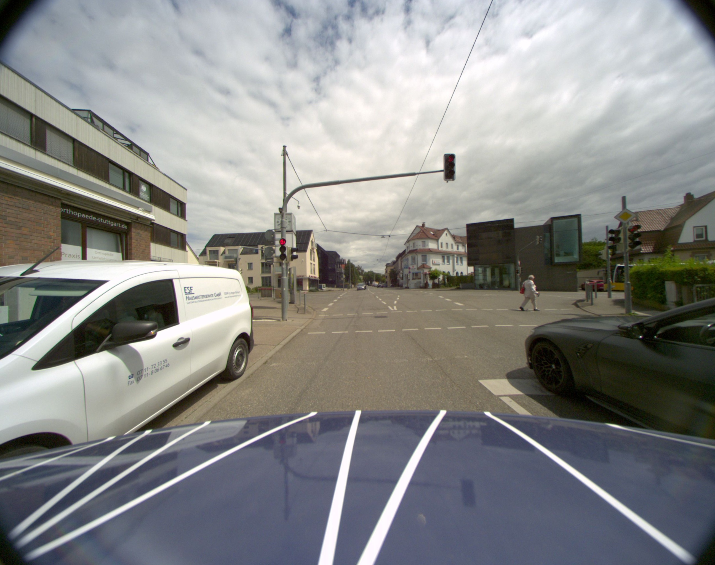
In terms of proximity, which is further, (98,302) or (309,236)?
(309,236)

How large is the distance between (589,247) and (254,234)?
62655 millimetres

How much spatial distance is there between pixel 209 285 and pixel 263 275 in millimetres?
47922

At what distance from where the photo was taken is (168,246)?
70.9ft

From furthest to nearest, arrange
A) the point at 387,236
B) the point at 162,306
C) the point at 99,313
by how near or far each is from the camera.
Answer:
the point at 387,236 > the point at 162,306 > the point at 99,313

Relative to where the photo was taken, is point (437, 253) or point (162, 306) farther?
point (437, 253)

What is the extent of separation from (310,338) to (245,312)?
333 cm

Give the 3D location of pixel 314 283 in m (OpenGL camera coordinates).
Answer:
(-9.40, 0.34, -53.31)

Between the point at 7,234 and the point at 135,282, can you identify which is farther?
the point at 7,234

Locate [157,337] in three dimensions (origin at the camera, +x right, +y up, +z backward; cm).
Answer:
(-215, -56, -269)

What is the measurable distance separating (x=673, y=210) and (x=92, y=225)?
53.8 metres

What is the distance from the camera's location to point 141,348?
2.17 meters

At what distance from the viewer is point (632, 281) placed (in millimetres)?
11005

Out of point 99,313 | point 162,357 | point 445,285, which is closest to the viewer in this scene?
point 99,313

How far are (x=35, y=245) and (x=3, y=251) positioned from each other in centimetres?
59

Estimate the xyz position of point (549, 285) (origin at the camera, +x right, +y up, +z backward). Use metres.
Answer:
(25.19, -0.03, -33.28)

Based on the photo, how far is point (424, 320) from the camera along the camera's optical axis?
9.90 m

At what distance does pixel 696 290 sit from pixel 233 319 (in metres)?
13.6

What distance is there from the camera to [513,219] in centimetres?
3450

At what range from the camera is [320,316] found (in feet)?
39.9

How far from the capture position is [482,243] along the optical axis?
3620 centimetres

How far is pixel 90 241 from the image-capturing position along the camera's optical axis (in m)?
7.57

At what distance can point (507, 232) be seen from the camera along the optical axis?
114 feet
